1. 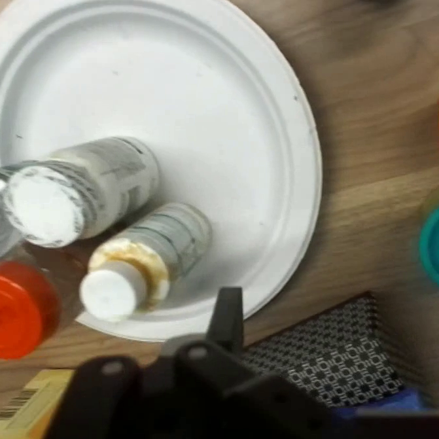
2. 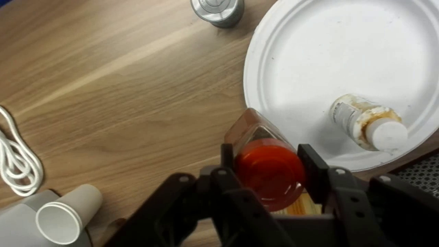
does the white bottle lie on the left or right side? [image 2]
right
